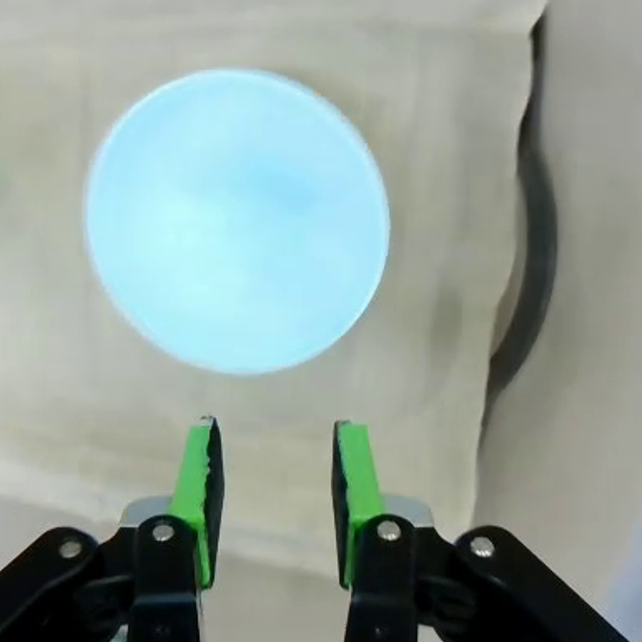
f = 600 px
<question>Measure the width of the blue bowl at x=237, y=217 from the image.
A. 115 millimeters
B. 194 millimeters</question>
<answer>A. 115 millimeters</answer>
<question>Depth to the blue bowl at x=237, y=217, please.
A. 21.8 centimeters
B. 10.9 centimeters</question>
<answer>A. 21.8 centimeters</answer>
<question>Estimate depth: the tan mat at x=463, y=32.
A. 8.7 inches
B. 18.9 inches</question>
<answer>A. 8.7 inches</answer>
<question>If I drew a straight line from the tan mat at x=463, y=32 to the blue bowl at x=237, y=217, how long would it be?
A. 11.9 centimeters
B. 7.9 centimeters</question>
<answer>A. 11.9 centimeters</answer>
